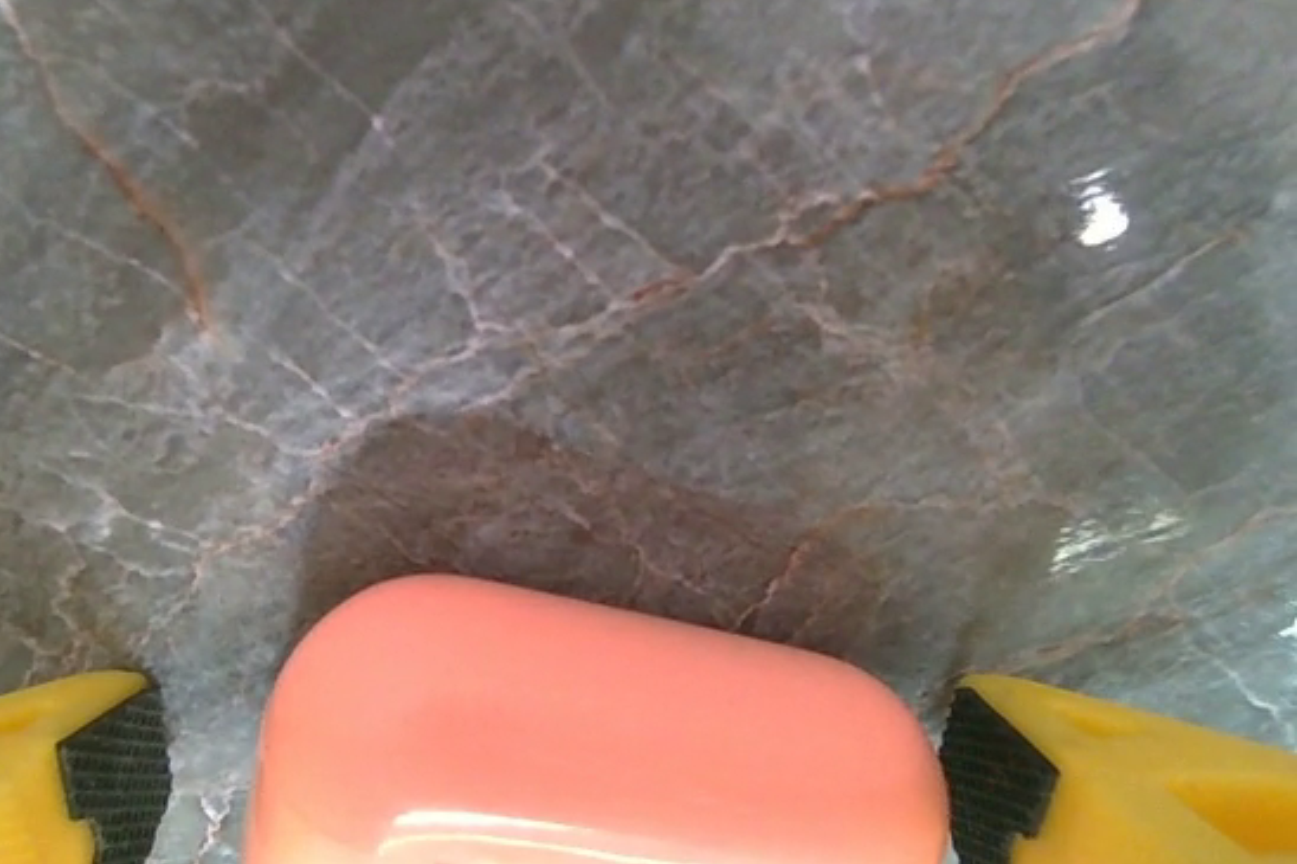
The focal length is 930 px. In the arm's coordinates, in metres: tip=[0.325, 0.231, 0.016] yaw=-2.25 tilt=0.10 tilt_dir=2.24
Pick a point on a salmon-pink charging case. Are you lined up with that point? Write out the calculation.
Salmon-pink charging case: pixel (500, 765)
Going straight down, the gripper lands at: (552, 716)
Error right in the picture ~ -0.003 m
Error up in the picture ~ 0.017 m (as if seen from straight overhead; perspective puts the point's pixel below the landing spot)
Picture right, in the arm's axes = (cos(yaw), sin(yaw)) = (cos(-2.25), sin(-2.25)) = (-0.628, -0.778)
Picture up, in the arm's axes = (-sin(yaw), cos(yaw)) = (0.778, -0.628)
Move = error right * picture right + error up * picture up = -0.003 * (-0.628, -0.778) + 0.017 * (0.778, -0.628) = (0.015, -0.008) m
Goal = tip + move = (0.325, 0.231) + (0.015, -0.008) = (0.340, 0.223) m
Length of the move = sqrt(0.015**2 + (-0.008)**2) = 0.017 m
Lined up (within 0.02 m)? 0.017 < 0.02, so yes
